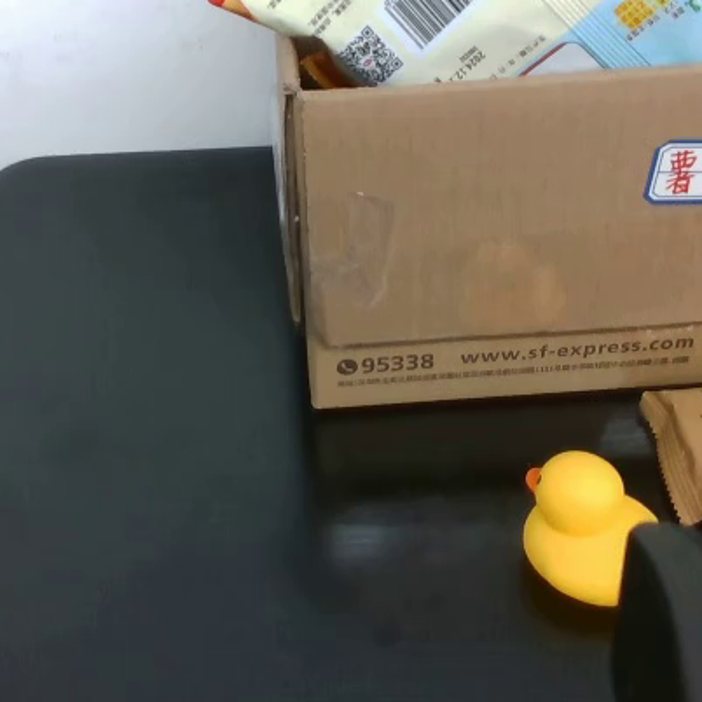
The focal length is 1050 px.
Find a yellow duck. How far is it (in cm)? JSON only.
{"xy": [582, 519], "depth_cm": 32.0}
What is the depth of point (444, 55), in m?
0.34
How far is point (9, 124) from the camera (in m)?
0.55
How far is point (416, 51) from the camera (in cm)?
33.9
